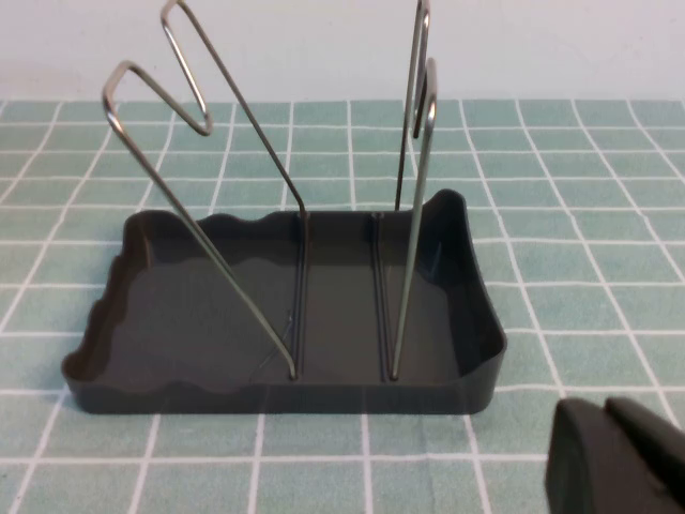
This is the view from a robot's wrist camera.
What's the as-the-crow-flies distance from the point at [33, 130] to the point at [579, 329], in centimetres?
45.0 centimetres
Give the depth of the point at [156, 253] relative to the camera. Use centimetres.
41.5 centimetres
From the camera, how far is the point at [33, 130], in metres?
0.541 metres
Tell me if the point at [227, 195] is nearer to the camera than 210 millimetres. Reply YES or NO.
NO
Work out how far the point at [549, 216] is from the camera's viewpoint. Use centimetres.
48.2 centimetres
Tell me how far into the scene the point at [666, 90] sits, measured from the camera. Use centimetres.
63.8 centimetres
